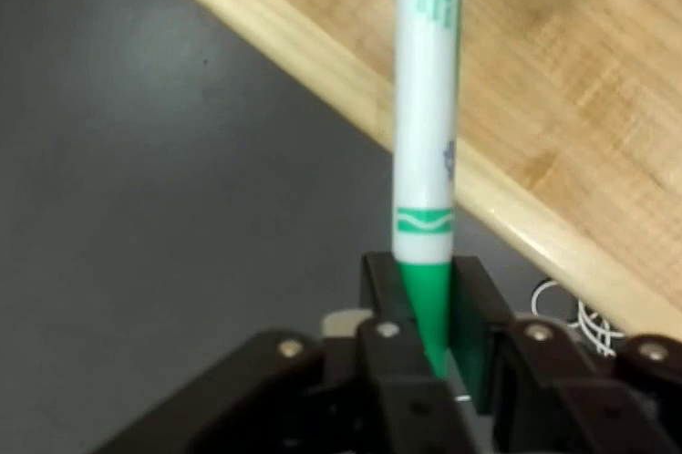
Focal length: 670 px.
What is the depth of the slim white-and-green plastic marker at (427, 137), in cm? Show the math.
Actual size: about 1.4 cm
Opposite edges: (393, 136), (455, 138)
Size in pixels = sqrt((455 - 393)^2 + (138 - 136)^2) = 62 px
Distance from the camera = focal length * actual size / size in pixels = 670 * 1.4 / 62 = 15.1 cm
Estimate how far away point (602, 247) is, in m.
0.256
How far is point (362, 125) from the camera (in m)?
0.262
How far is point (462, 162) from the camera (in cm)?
25.6
